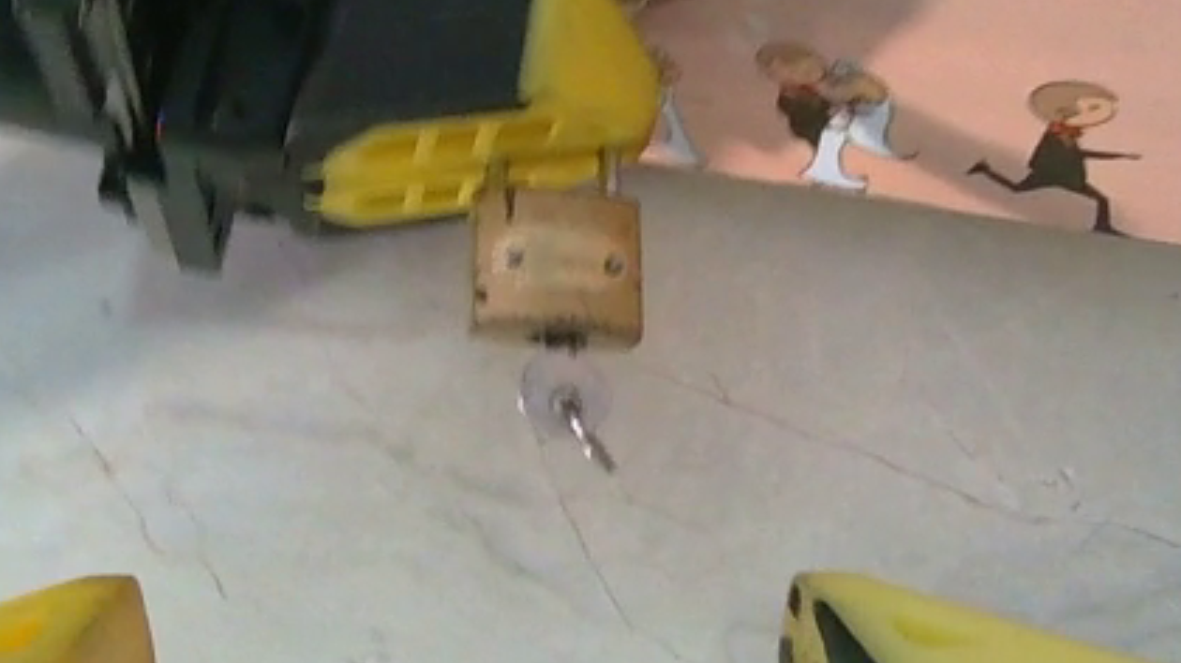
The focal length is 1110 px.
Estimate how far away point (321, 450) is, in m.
0.253
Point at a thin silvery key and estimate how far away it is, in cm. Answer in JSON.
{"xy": [566, 405], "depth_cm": 24.0}
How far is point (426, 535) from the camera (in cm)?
23.0
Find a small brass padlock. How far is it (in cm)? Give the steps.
Pixel: (558, 268)
Edge pixels: (470, 257), (642, 257)
Size in the image = 642 - 470 = 172 px
Real size: about 3.0 cm
Depth = focal length * real size / size in the image = 1110 * 3.0 / 172 = 19.4 cm
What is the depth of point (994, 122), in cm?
19.0
